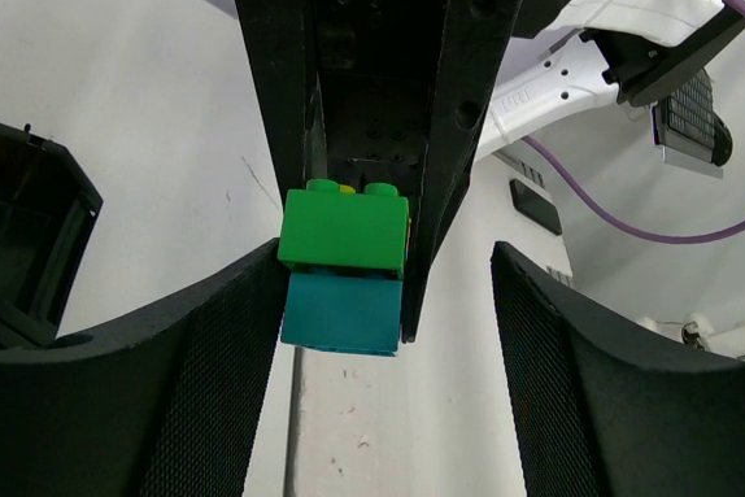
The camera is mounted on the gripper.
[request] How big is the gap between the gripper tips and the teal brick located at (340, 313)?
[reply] 2.5 centimetres
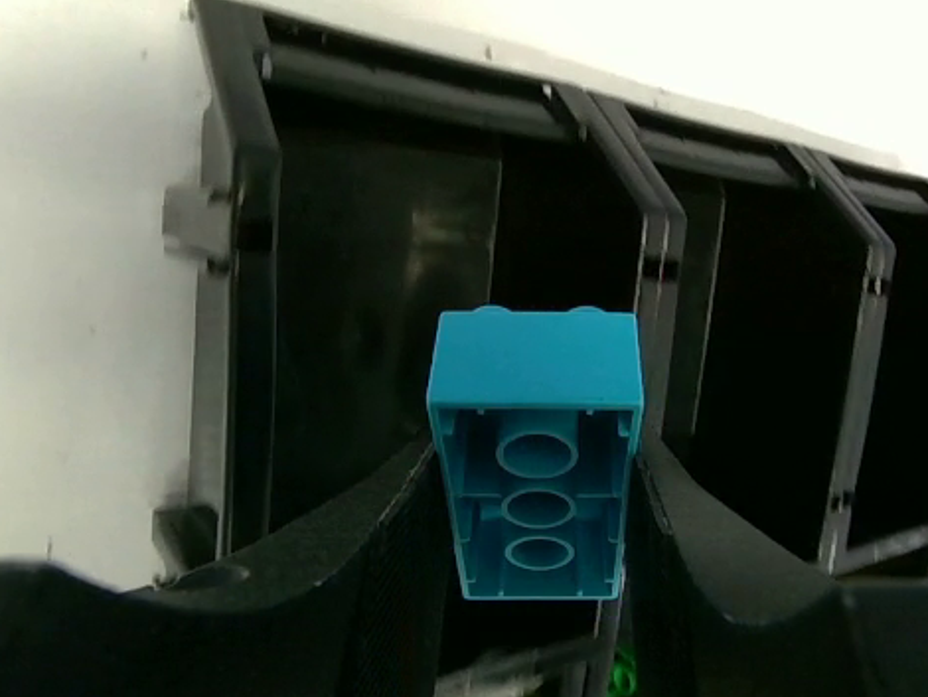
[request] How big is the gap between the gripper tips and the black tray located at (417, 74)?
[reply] 11.8 centimetres
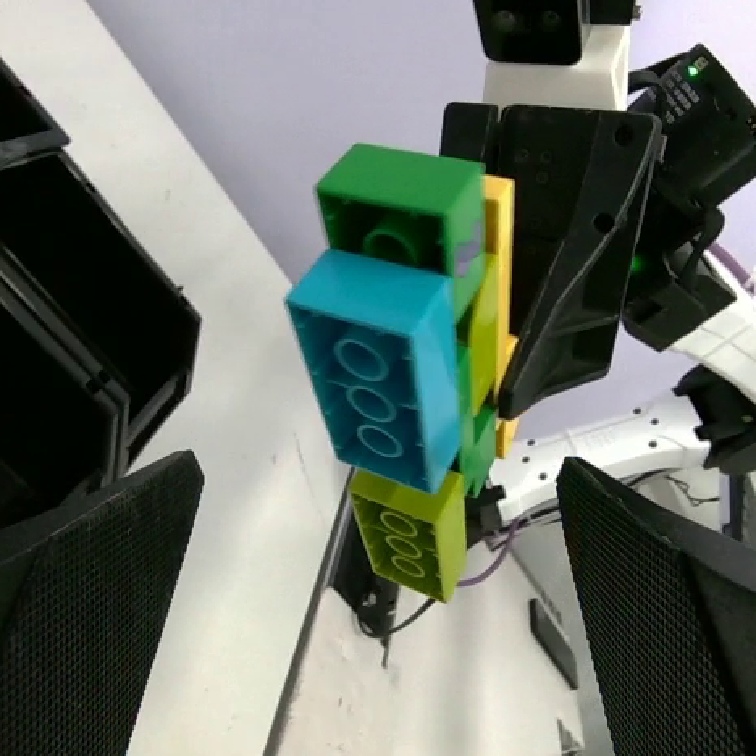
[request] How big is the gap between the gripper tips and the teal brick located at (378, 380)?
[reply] 2.2 centimetres
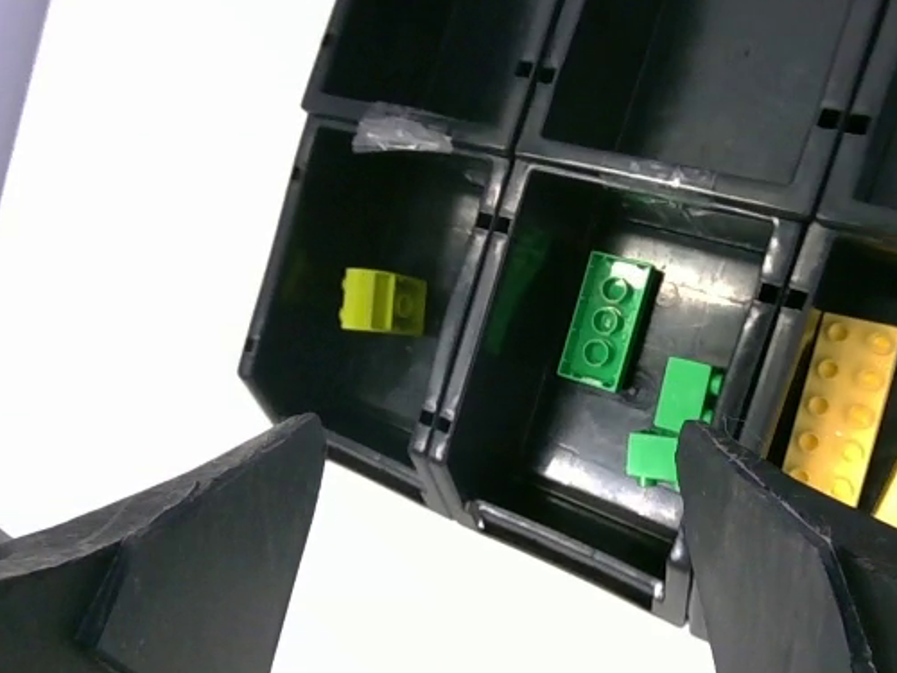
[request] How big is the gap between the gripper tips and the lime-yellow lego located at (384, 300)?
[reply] 23.5 centimetres
